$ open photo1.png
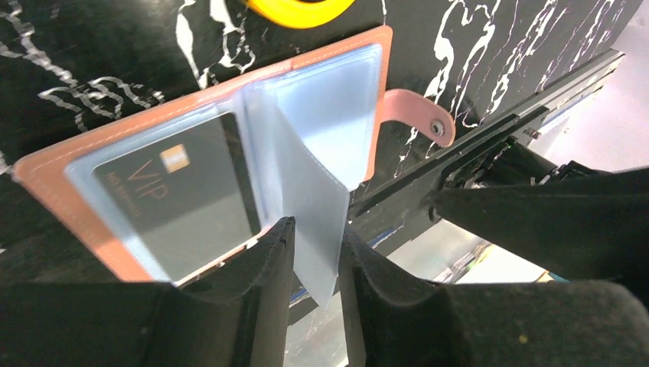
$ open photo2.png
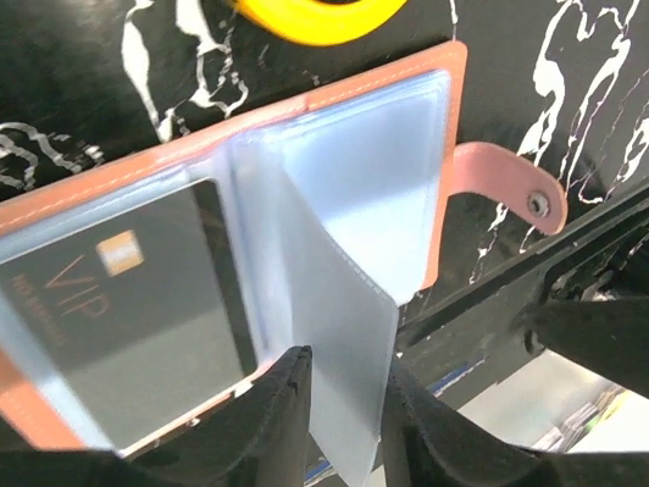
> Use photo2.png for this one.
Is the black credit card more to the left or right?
Left
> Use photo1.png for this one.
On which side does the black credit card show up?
Left
